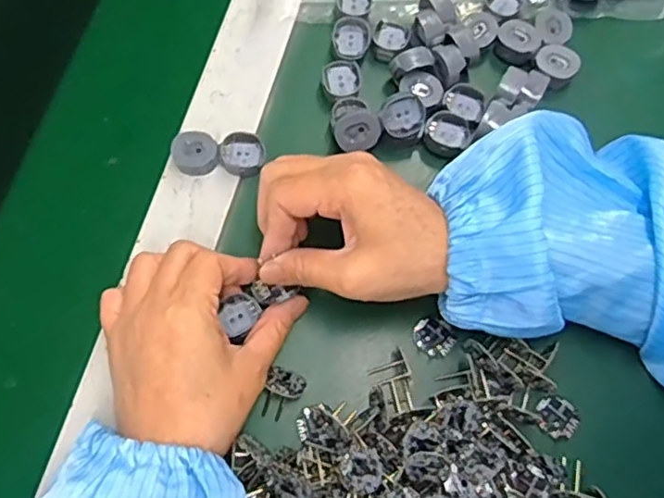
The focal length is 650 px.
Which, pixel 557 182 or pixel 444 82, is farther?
pixel 444 82

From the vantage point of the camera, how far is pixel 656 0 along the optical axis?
1.541ft

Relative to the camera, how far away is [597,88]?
456 millimetres

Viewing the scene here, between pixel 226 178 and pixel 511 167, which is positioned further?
pixel 226 178

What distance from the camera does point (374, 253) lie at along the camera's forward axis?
0.329 meters

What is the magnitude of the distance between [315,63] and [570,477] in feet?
0.988

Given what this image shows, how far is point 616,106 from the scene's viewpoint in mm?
455

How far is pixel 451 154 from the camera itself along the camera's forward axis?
1.358 feet

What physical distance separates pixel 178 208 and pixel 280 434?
0.153 m

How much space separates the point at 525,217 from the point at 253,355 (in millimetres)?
156

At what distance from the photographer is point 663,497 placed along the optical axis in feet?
1.189

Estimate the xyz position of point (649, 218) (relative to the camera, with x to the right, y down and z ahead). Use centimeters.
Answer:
(17.2, -1.6, 35.7)

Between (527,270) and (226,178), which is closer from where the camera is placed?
(527,270)

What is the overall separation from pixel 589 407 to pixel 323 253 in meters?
0.179

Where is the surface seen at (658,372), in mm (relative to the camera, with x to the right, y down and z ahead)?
(188, 71, 378)

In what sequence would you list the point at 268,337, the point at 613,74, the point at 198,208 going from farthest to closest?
the point at 613,74 > the point at 198,208 > the point at 268,337

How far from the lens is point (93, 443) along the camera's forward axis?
0.311 metres

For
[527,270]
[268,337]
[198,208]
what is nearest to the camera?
[527,270]

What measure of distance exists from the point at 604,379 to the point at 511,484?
9.0 centimetres

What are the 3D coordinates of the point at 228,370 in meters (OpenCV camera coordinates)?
(-0.053, 0.062, 0.326)

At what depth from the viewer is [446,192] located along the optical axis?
0.347 m

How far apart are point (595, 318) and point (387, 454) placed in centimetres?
13.7

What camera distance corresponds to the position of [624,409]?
379 mm
